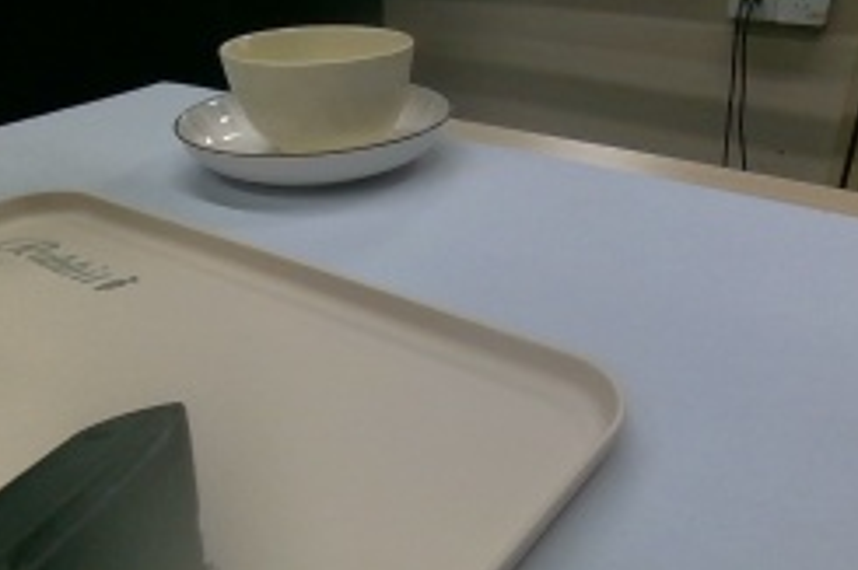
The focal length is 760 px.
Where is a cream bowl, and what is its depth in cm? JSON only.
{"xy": [316, 75], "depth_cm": 44.0}
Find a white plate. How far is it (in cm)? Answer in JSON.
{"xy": [327, 162], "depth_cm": 44.2}
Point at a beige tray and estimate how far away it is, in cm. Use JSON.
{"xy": [404, 431], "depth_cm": 26.8}
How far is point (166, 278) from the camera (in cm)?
36.5
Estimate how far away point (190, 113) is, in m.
0.522
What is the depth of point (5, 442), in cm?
26.7
